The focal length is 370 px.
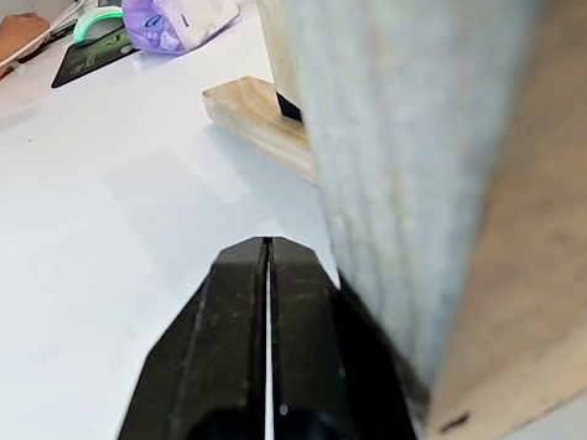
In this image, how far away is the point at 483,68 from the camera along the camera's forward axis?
0.05 m

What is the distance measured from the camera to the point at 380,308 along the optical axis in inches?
2.63

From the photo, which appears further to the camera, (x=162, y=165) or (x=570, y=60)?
(x=162, y=165)

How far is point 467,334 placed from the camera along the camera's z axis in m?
0.07

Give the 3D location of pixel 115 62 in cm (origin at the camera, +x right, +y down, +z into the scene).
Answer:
(-23.4, -20.7, 47.7)

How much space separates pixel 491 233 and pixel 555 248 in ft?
0.05

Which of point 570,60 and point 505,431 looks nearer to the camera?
point 570,60

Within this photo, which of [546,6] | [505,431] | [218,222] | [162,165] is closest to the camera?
[546,6]

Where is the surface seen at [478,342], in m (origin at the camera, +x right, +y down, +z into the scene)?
(0.032, 0.021, 0.069)

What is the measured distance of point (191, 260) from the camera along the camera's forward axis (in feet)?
0.54

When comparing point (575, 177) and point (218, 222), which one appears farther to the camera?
point (218, 222)

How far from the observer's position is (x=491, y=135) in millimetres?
49

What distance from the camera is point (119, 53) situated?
50.1 cm

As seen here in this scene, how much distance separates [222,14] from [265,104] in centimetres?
30.0

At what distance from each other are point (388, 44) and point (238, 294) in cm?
4.8

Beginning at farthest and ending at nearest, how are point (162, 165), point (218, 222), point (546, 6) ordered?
point (162, 165), point (218, 222), point (546, 6)

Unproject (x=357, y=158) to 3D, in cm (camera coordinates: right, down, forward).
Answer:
(0.9, -0.9, 5.7)

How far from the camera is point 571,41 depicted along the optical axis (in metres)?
0.04

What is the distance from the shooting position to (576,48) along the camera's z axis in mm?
45

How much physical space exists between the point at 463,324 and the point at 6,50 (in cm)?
91.9

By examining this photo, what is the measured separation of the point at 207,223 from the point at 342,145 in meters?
0.13

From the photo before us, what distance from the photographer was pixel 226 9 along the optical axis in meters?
0.44

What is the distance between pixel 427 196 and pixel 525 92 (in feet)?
0.05
